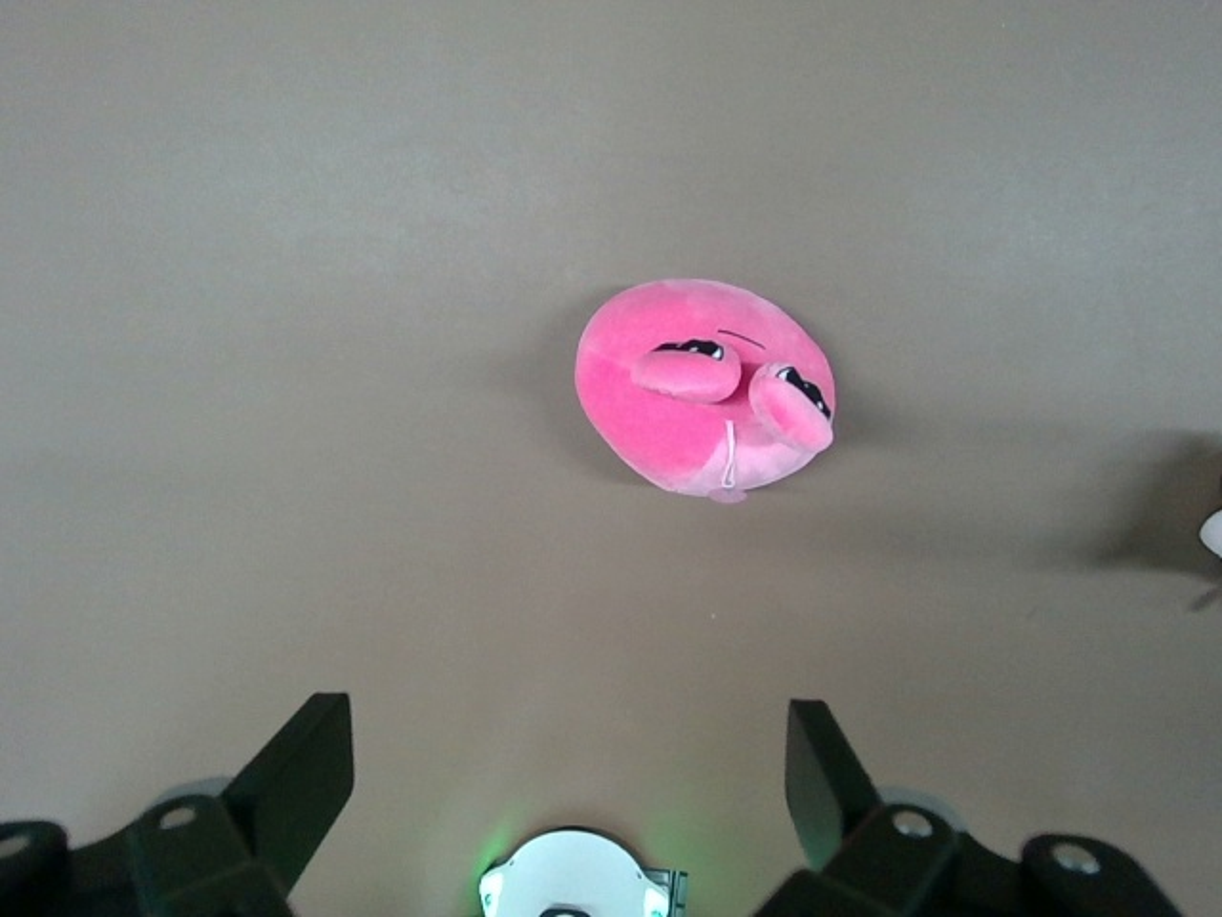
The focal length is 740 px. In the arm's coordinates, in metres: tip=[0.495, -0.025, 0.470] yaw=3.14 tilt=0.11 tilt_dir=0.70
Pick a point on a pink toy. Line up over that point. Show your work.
Pink toy: pixel (707, 386)
Going straight down, the gripper lands at: (645, 472)
Gap right in the picture ≈ 0.040 m
Gap up in the picture ≈ 0.065 m
Picture right, in the arm's axes = (cos(yaw), sin(yaw)) = (cos(3.14), sin(3.14)) = (-1.000, 0.002)
Picture up, in the arm's axes = (-sin(yaw), cos(yaw)) = (-0.002, -1.000)
Move = gap right · picture right + gap up · picture up = 0.040 · (-1.000, 0.002) + 0.065 · (-0.002, -1.000) = (-0.040, -0.065) m
New position = tip + move = (0.495, -0.025) + (-0.040, -0.065) = (0.455, -0.090) m
Distance to move = √((-0.040)² + (-0.065)²) = 0.076 m
Lined up already (within 0.02 m)? 0.076 ≥ 0.02, so no
